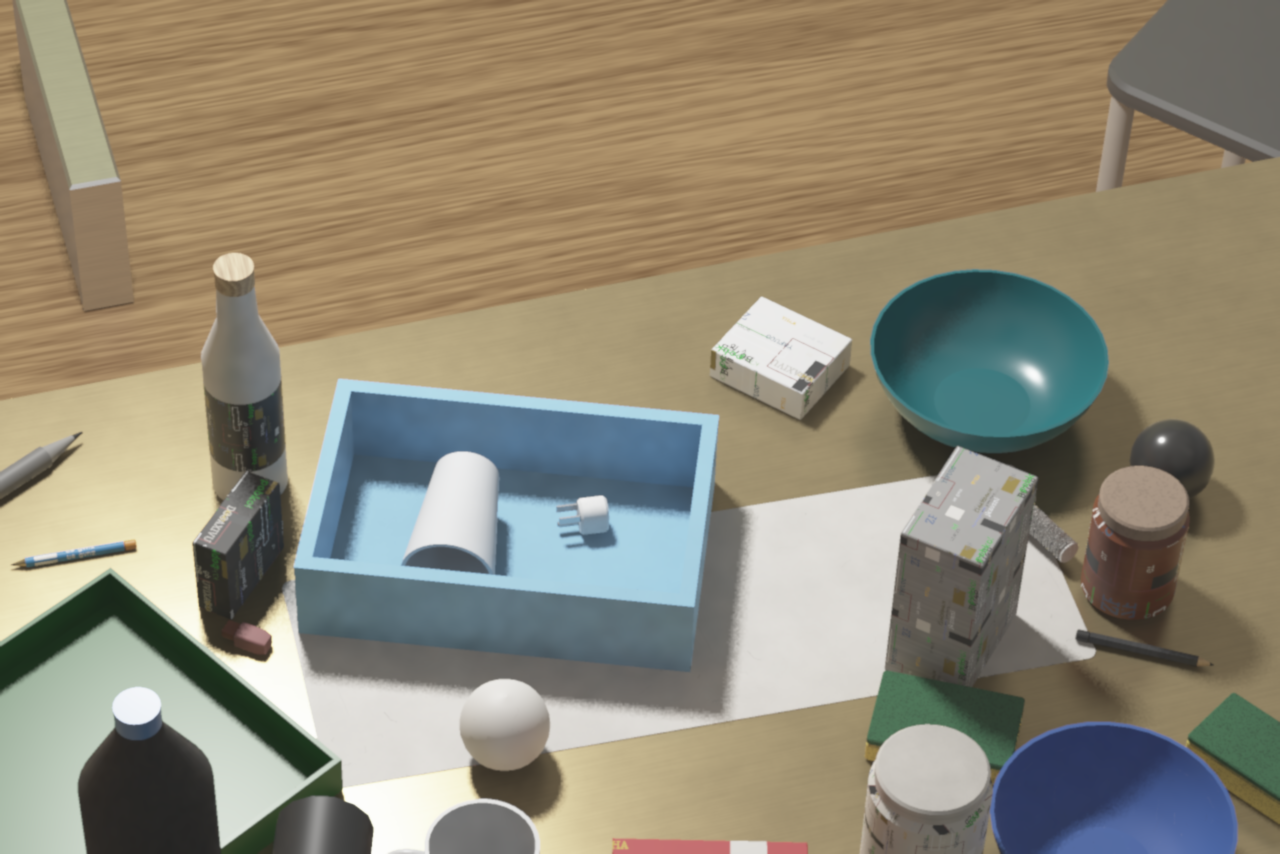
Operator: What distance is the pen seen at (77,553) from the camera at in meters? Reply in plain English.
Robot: Roughly 2.71 m.
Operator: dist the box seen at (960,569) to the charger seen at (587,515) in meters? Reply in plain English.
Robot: Around 0.33 m, point to point.
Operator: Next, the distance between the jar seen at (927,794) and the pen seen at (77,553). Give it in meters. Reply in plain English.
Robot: roughly 0.72 m
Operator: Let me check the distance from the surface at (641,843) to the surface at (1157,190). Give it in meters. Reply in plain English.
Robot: It comes to 0.90 m.
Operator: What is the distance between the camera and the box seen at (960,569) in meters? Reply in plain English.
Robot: Looks like 2.54 m.
